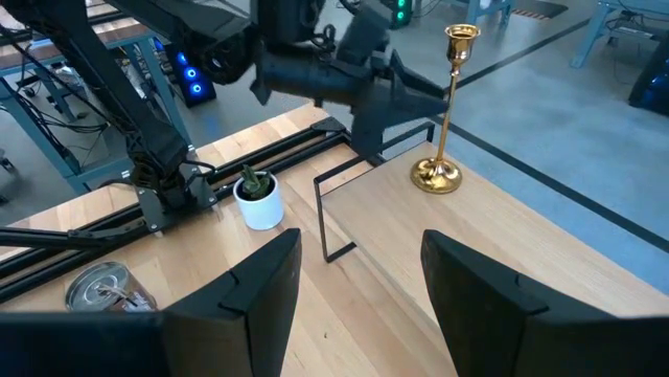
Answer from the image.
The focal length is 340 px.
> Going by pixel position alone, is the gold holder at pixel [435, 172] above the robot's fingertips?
Yes.
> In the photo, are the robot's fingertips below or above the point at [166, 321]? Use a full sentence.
The robot's fingertips appear above the point at [166, 321] in the photo.
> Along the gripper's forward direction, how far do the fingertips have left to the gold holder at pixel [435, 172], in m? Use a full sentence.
Looking down the gripper's axis, the fingertips are behind the gold holder at pixel [435, 172] by 0.327 m.
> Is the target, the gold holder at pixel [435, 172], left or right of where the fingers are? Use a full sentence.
The side of the gripper that the gold holder at pixel [435, 172] is on is the right.
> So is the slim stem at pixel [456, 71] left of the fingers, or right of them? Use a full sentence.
Relative to my fingers, the slim stem at pixel [456, 71] is on my right.
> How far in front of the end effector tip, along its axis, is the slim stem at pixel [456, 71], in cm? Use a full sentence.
Looking down the gripper's axis, the fingertips are behind the slim stem at pixel [456, 71] by 27.8 cm.
